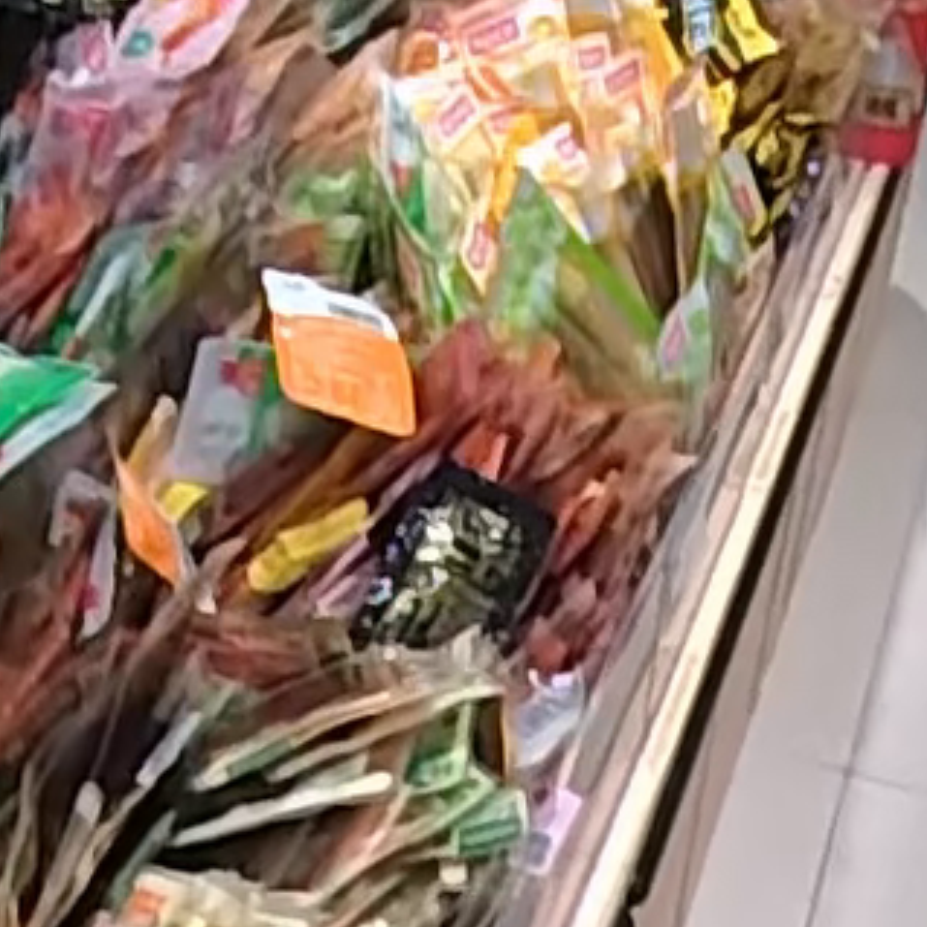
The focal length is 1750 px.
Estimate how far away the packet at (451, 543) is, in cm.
84.9
